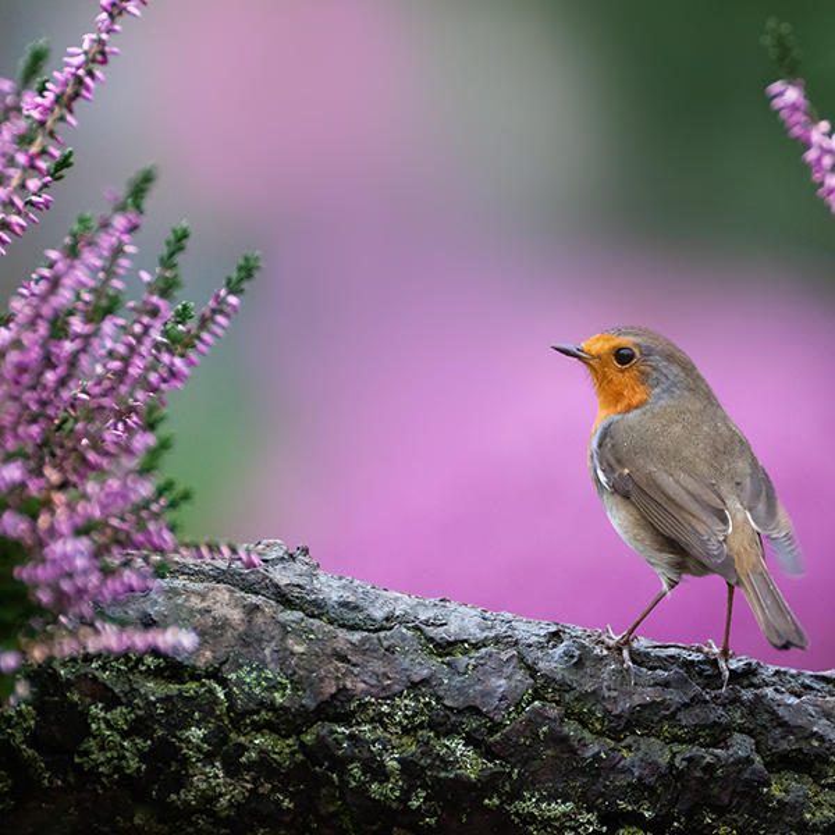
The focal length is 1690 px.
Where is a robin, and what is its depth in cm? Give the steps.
Pixel: (685, 480)
Opposite edges: (604, 333), (777, 647)
Size in the image = √((777 - 604)² + (647 - 333)²) = 359 px
Physical size ≈ 12.8 cm
Depth = focal length × physical size / size in the image = 1690 × 12.8 / 359 = 60.3 cm
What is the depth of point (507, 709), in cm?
53.4
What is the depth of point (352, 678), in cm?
53.0
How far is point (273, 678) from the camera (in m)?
0.523
